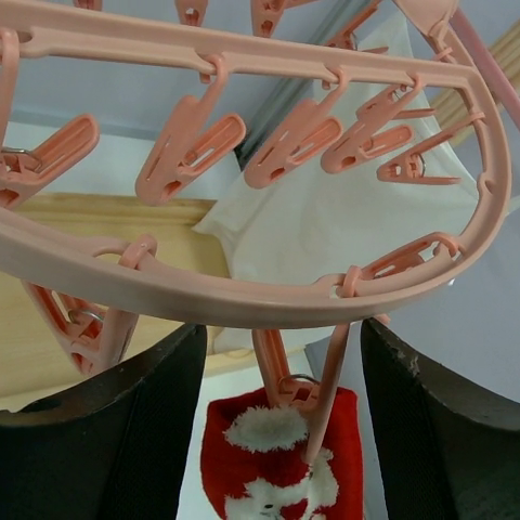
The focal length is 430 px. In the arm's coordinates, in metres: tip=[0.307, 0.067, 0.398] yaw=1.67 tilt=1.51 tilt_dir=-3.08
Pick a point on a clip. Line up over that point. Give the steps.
Clip: pixel (309, 395)
Where the gripper would land: (281, 321)
Offset right in the image ≈ 0.014 m
Offset up in the image ≈ -0.023 m
Image right, in the arm's axes = (cos(yaw), sin(yaw)) = (cos(1.67), sin(1.67)) = (-0.099, 0.995)
Image up, in the arm's axes = (-sin(yaw), cos(yaw)) = (-0.995, -0.099)
Move = offset right * image right + offset up * image up = 0.014 * (-0.099, 0.995) + (-0.023) * (-0.995, -0.099) = (0.021, 0.016) m
Goal = tip + move = (0.307, 0.067) + (0.021, 0.016) = (0.328, 0.083) m
Distance to move = sqrt(0.021^2 + 0.016^2) = 0.026 m
Lined up to begin with (within 0.02 m)? 0.026 >= 0.02, so no
